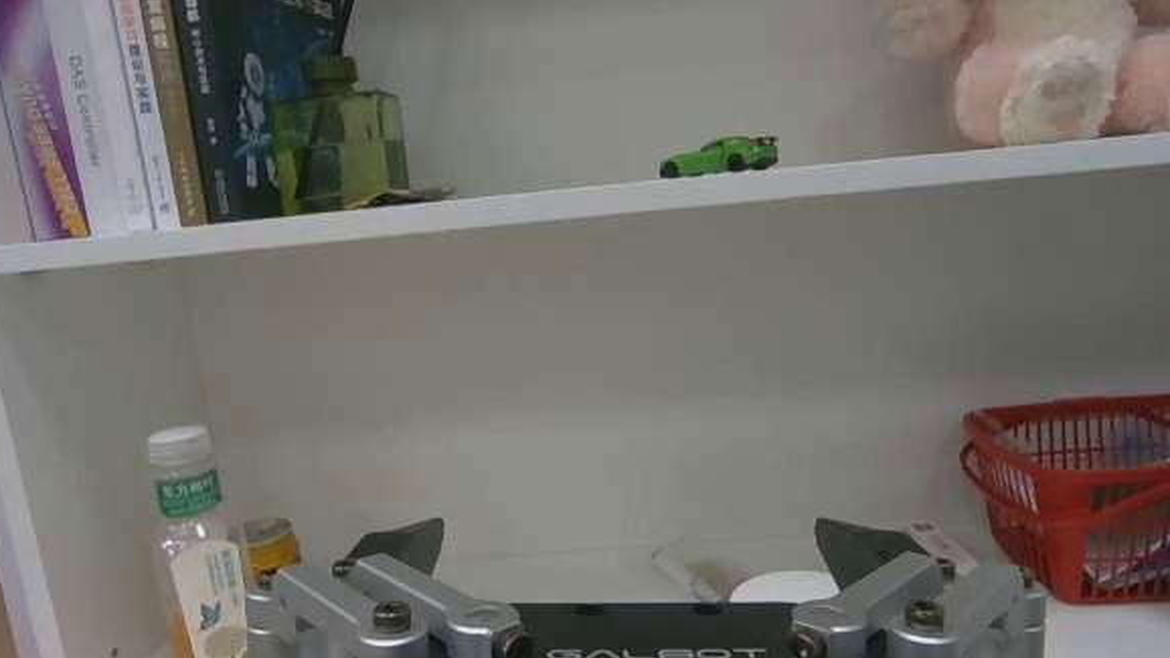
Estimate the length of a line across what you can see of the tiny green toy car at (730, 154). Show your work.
Physical size ~ 8.0 cm
Edges: (661, 162), (778, 149)
Apparent size = sqrt((778 - 661)**2 + (162 - 149)**2) = 118 px
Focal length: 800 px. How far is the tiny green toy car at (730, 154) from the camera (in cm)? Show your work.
Distance = focal length * physical size / apparent size = 800 * 8.0 / 118 = 54.2 cm
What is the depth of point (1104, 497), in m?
0.571
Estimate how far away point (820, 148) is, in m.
0.706
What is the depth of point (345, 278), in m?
0.750
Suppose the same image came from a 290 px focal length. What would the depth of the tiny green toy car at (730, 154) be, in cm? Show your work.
Distance = focal length * physical size / apparent size = 290 * 8.0 / 118 = 19.7 cm
